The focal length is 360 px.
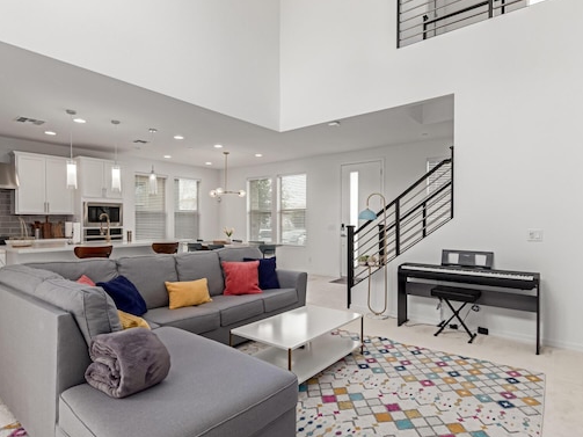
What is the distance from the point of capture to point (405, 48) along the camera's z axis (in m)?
4.62

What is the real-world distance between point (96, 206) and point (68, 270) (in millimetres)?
4421

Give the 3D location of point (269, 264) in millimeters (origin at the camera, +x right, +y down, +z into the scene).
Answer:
(-265, 546, 4208)

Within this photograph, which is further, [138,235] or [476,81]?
[138,235]

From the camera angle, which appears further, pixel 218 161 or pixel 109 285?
pixel 218 161

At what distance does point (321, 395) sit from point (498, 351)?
199 centimetres

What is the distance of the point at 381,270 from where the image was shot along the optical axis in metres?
4.74

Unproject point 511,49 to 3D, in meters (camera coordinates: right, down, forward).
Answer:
(2.32, -1.79, 3.95)

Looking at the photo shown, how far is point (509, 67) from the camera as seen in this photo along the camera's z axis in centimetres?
395

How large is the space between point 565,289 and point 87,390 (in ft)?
13.7

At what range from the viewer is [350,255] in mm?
4783

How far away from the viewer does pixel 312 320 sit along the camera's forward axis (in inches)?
124

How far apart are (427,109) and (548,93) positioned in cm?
143

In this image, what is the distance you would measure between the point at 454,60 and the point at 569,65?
109cm

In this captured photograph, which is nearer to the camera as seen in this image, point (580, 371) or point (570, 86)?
point (580, 371)

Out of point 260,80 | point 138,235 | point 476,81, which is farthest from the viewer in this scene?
point 138,235

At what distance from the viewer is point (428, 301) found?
4.38 meters

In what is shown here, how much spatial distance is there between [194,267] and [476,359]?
2826 mm

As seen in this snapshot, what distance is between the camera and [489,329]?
13.0ft

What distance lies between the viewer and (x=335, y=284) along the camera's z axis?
6.75 metres

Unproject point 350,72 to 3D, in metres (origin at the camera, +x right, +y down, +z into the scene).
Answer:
(0.81, -2.02, 5.07)

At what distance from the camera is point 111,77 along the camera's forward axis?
141 inches

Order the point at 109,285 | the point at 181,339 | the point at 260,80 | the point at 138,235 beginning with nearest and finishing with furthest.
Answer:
the point at 181,339, the point at 109,285, the point at 260,80, the point at 138,235
